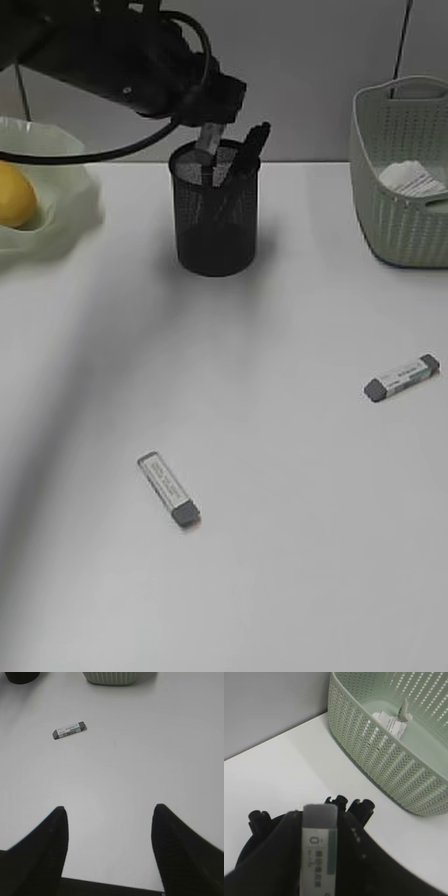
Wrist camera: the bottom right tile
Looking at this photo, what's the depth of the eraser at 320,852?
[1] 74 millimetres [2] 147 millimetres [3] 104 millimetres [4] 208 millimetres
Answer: 3
